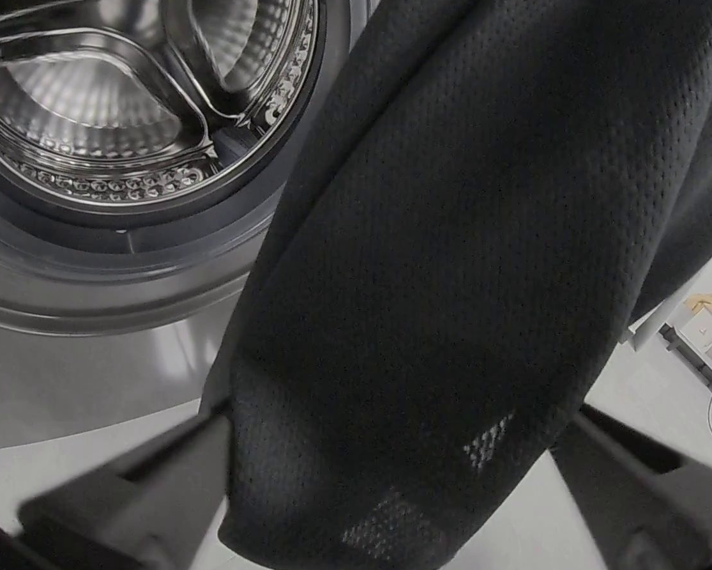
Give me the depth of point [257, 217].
30.8 cm.

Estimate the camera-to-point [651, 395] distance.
126.8 cm.

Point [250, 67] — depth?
45.1 cm.

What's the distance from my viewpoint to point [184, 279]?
31.6 cm.

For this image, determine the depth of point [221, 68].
42.7 cm.

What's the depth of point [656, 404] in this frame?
123.5 cm.

